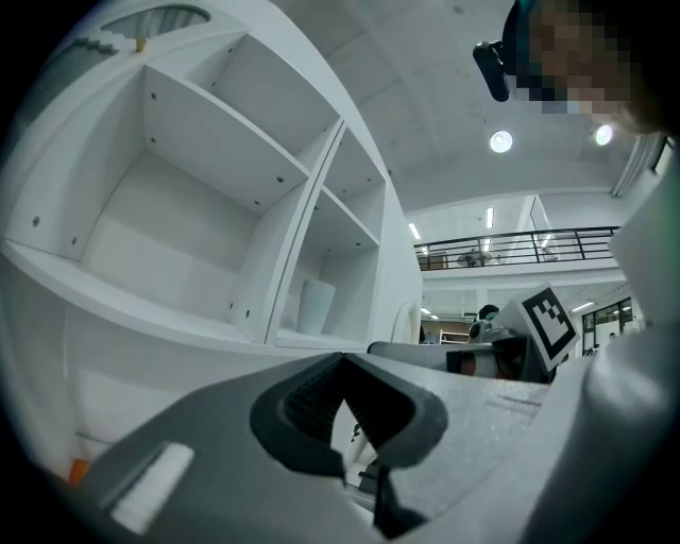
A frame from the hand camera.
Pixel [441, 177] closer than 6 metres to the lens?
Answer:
Yes
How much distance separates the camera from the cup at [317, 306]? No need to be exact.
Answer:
About 0.3 metres from the camera.
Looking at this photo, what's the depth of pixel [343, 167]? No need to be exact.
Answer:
The camera is 0.5 metres from pixel [343, 167].
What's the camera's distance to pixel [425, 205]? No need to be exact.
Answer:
About 3.6 metres from the camera.
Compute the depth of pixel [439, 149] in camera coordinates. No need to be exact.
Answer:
Roughly 2.6 metres.
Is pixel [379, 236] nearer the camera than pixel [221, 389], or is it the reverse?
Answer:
Pixel [221, 389] is closest.
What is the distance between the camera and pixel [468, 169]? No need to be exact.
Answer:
Maybe 2.7 metres.
